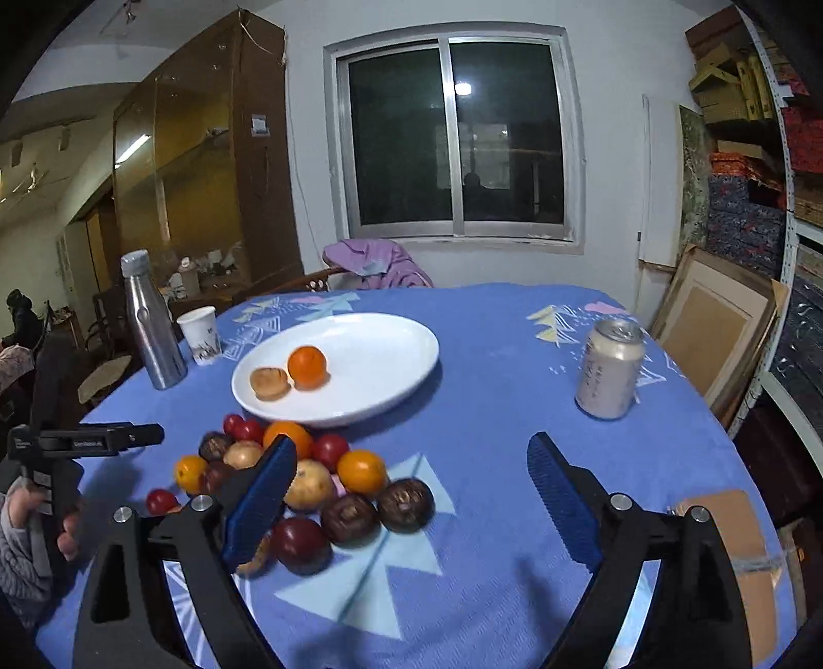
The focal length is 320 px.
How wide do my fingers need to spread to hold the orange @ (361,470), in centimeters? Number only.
3.8
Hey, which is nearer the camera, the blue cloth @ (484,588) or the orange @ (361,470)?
blue cloth
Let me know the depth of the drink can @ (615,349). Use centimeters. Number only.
24.9
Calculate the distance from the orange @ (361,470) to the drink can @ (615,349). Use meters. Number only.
0.243
